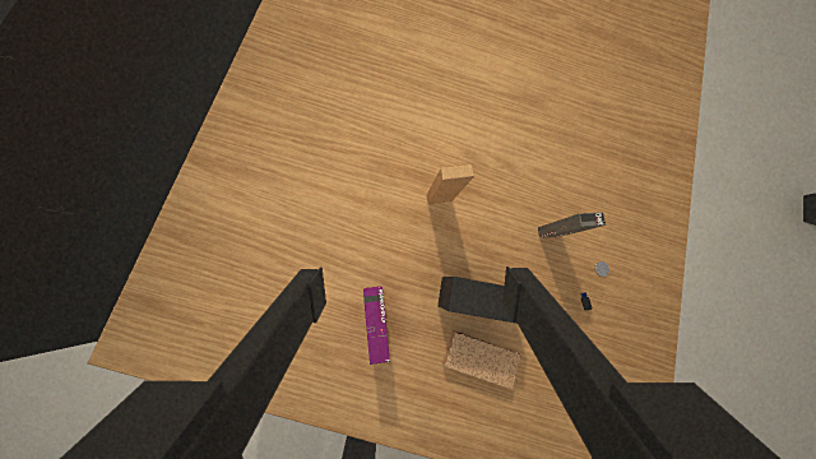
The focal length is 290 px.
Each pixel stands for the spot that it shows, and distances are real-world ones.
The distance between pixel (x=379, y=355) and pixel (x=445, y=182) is 20.7 cm.
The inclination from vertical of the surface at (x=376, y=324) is 90 deg.
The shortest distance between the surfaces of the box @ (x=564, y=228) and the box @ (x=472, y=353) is 16.5 cm.
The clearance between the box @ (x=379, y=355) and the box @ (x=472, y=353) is 7.5 cm.
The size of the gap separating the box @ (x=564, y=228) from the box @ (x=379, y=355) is 24.2 cm.
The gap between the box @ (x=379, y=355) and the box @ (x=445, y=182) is 13.3 cm.
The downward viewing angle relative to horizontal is 79 deg.
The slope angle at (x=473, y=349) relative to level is 0 deg.
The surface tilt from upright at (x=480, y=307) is 90 deg.
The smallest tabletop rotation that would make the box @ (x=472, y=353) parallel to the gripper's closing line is 19 deg.
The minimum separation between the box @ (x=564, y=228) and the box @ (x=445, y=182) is 13.5 cm.
